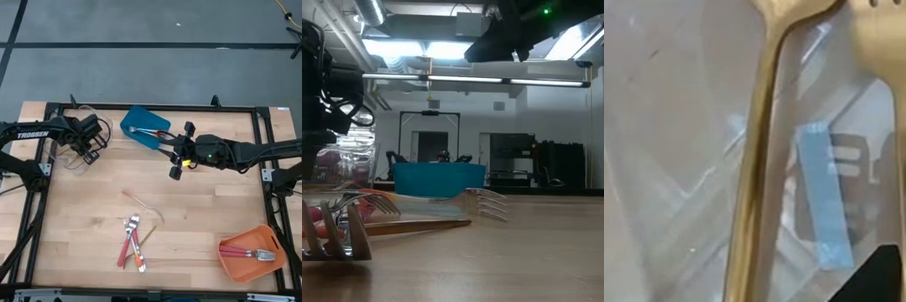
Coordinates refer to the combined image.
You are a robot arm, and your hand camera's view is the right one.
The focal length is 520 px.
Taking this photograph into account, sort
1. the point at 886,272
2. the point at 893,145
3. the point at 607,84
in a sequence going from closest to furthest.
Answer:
the point at 886,272 < the point at 893,145 < the point at 607,84

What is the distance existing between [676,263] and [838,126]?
0.063 meters

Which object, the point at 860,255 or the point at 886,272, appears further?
the point at 860,255

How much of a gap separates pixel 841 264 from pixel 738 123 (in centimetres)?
4.4

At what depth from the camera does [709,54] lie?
13.2 cm

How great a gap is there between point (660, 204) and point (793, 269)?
0.043 metres

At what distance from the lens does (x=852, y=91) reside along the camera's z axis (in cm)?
11.8

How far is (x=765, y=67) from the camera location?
122mm

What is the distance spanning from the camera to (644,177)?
151mm

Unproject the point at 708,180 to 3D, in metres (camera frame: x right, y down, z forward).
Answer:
(-0.011, 0.008, 0.140)

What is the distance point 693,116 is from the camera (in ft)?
0.455

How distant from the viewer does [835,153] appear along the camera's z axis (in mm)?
122

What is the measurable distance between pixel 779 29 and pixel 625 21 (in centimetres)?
4.5

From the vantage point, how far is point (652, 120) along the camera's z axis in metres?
0.145

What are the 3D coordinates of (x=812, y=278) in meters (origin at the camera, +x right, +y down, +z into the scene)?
(0.015, 0.033, 0.130)

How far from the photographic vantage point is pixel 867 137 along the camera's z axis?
0.386ft

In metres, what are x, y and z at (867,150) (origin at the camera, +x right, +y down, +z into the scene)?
(0.026, 0.000, 0.118)

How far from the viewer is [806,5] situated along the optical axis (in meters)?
0.115

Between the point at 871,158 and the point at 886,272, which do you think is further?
the point at 871,158

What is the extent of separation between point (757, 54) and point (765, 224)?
4.2 cm

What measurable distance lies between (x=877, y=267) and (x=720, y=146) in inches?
2.39

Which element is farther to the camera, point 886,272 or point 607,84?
point 607,84

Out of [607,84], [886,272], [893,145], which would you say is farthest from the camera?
[607,84]
